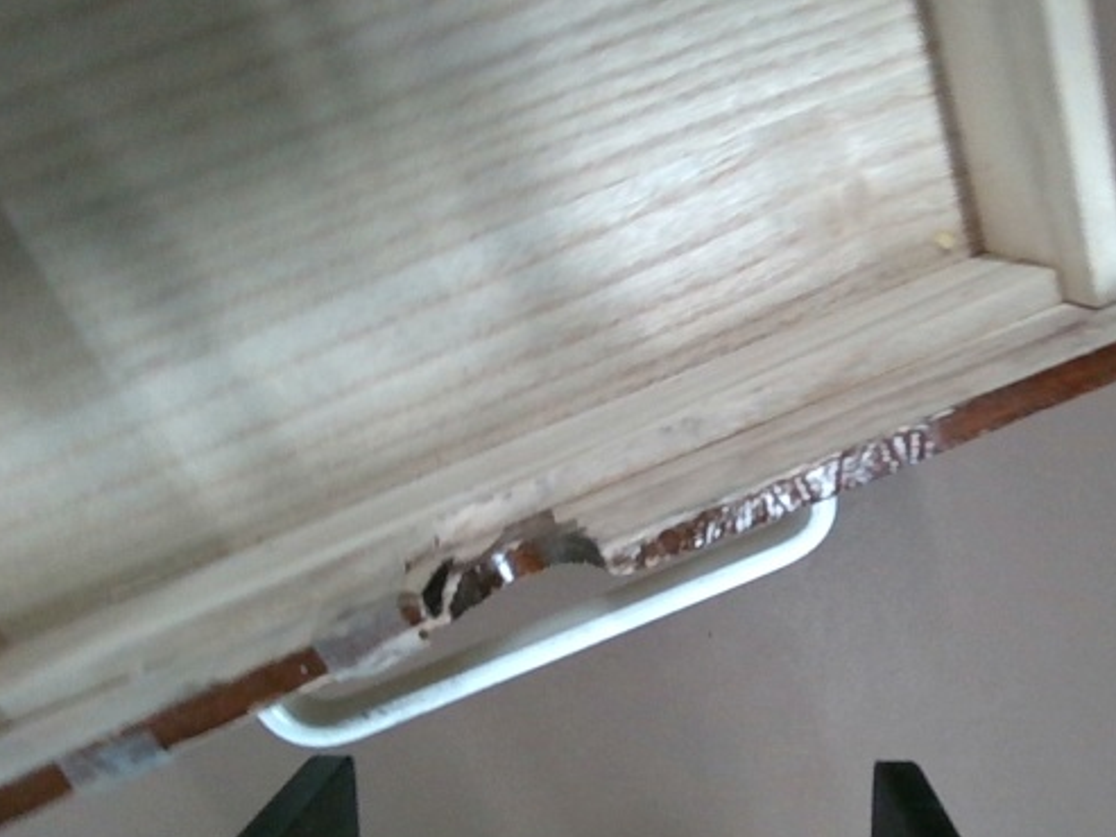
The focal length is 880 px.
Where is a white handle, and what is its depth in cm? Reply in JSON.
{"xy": [304, 720], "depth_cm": 23.0}
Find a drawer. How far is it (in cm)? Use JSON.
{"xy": [399, 268], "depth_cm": 22.9}
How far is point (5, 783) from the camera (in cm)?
18.3
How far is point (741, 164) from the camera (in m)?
0.235
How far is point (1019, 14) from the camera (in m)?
0.195
